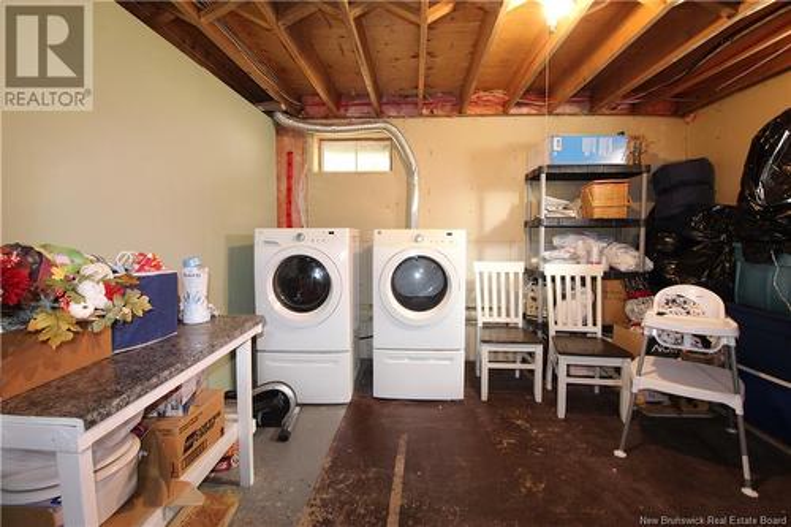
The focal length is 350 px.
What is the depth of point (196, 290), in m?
1.457
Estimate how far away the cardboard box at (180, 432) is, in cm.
124.0
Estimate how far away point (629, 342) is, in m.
2.495
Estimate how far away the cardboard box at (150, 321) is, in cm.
120.3
